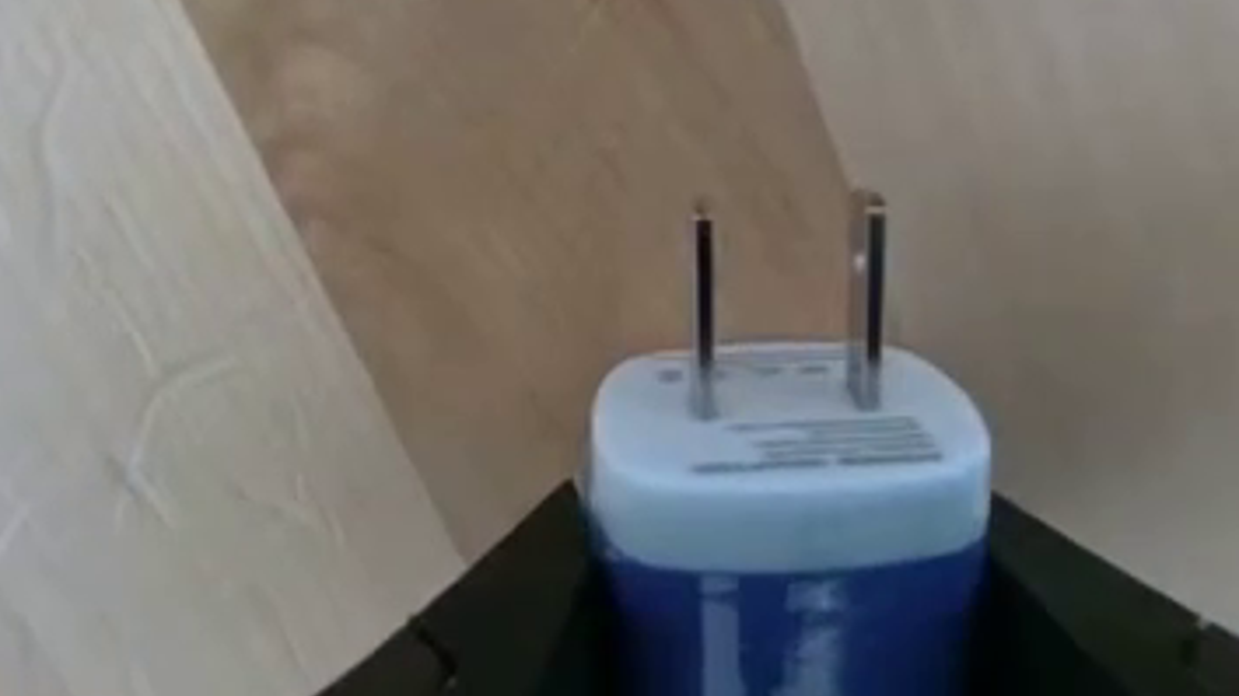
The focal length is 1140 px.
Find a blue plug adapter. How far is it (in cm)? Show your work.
Location: (789, 487)
Edge pixels: (603, 559), (986, 518)
Span in pixels = sqrt((986 - 603)**2 + (559 - 518)**2) = 385 px
Real span ~ 2.7 cm
Depth = focal length * real span / span in pixels = 1140 * 2.7 / 385 = 8.0 cm
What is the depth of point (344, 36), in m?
0.093
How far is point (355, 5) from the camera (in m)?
0.092
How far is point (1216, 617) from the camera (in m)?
0.107
